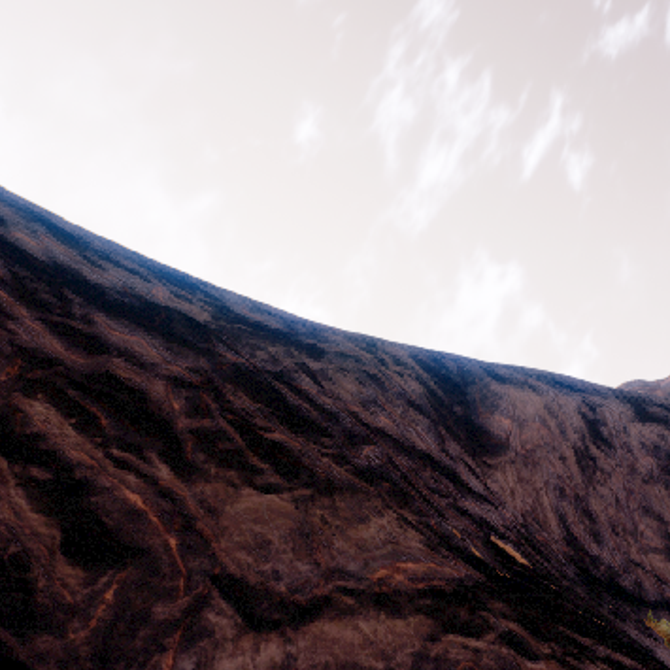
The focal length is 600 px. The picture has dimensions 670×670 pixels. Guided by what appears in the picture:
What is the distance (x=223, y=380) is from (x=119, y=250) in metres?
2.31

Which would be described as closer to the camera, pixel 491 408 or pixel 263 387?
pixel 263 387

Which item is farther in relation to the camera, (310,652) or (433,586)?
(433,586)

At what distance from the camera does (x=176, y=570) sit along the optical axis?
8.49ft

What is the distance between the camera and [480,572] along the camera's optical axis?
3.60 m

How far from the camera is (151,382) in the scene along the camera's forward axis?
3740 mm

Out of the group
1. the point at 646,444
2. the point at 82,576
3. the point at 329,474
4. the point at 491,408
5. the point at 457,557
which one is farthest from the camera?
the point at 646,444

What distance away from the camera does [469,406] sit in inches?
281

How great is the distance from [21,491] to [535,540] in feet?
15.4

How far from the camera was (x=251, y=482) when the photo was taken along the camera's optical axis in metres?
3.40

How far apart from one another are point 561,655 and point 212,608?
1812 millimetres

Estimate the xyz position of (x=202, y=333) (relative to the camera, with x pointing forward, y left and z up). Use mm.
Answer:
(4898, 978, -21)

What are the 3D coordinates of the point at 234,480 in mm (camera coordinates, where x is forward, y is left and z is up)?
(3330, 523, -806)

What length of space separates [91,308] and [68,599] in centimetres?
227

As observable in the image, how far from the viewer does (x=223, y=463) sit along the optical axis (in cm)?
342

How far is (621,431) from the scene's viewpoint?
356 inches

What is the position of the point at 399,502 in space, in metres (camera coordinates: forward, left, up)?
(4.12, -0.46, -1.19)

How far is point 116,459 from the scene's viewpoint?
302cm

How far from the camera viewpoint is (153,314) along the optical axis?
466 cm

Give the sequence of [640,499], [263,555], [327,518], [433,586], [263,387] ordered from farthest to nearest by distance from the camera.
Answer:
[640,499], [263,387], [327,518], [433,586], [263,555]

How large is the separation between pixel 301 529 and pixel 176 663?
1.08m

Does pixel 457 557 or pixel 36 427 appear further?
pixel 457 557

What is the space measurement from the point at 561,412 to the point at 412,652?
6.51 metres
